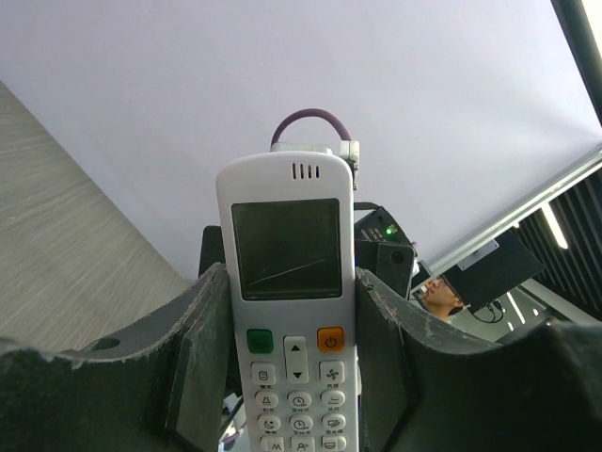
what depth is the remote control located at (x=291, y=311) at It's roughly 0.127 metres from the lens.
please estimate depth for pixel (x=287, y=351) Pixel (x=287, y=351) sits about 0.130 metres away.
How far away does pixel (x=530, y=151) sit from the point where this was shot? Looks like 0.809 metres.
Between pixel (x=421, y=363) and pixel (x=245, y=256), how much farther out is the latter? Around 0.060 metres deeper.
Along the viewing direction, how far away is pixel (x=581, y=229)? The camera is 3.267 metres from pixel (x=581, y=229).
